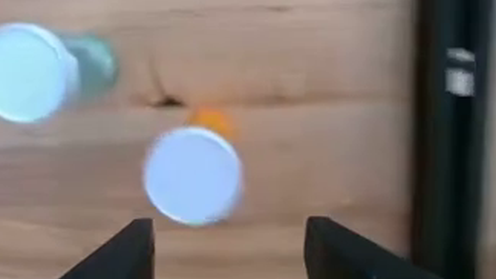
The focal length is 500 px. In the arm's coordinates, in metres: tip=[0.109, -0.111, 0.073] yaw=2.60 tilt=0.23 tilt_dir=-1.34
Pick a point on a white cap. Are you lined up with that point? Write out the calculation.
White cap: at (192, 169)
Spot straight below the gripper: (254, 155)
Error right in the image ≈ -0.014 m
Error up in the image ≈ 0.010 m (measured parallel to the ground, though from here the point appears below the landing spot)
Image right, in the arm's axes = (cos(yaw), sin(yaw)) = (cos(2.60), sin(2.60)) = (-0.857, 0.516)
Image up, in the arm's axes = (-sin(yaw), cos(yaw)) = (-0.516, -0.857)
Move = error right × image right + error up × image up = -0.014 × (-0.857, 0.516) + 0.010 × (-0.516, -0.857) = (0.007, -0.016) m
New position = tip + move = (0.109, -0.111) + (0.007, -0.016) = (0.116, -0.127) m
Distance to move = √(0.007² + (-0.016)²) = 0.017 m
Lined up (within 0.02 m)? 0.017 < 0.02, so yes
